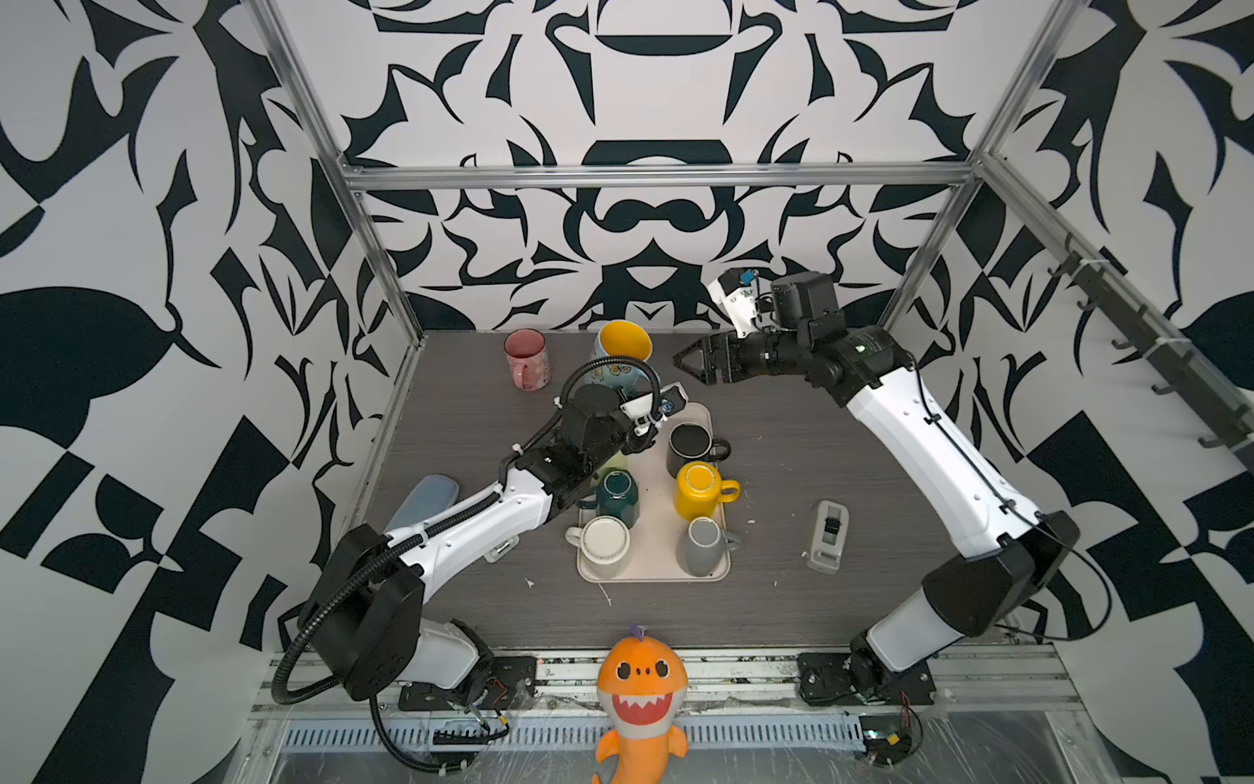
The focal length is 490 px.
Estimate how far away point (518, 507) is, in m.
0.55
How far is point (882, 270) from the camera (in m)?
1.15
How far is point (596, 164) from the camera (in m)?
0.92
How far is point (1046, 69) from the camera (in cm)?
79.9
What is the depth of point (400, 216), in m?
1.03
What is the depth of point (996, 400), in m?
0.91
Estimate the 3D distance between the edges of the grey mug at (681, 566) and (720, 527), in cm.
10.7
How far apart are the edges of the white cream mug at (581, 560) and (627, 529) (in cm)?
8.9
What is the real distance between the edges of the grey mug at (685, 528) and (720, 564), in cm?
10.4
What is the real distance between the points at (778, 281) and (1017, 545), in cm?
33.4
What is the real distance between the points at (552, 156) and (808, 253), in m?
0.59
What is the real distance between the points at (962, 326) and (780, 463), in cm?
46.9
